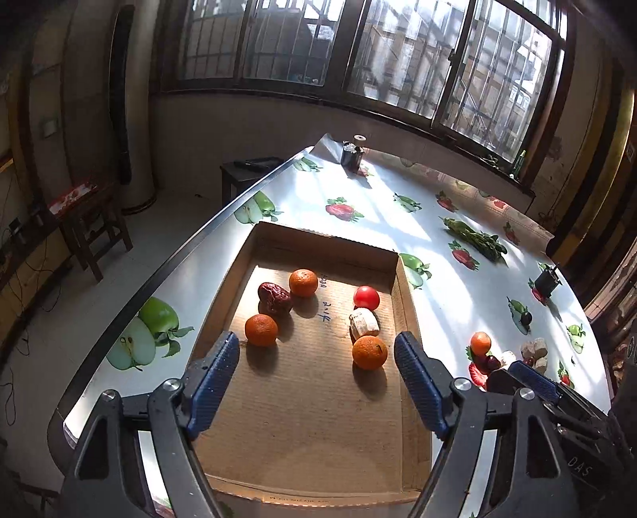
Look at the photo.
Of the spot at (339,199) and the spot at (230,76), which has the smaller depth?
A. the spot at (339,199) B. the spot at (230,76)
A.
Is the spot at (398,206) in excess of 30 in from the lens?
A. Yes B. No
B.
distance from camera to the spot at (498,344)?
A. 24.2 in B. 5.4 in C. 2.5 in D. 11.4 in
D.
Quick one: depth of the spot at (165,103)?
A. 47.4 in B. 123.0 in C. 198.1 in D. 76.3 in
A.
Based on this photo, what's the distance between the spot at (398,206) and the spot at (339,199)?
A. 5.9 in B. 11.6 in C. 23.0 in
A.
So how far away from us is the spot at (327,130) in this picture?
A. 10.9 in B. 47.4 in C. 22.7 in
B.
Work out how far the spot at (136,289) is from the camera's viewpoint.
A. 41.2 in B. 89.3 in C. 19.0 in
A.
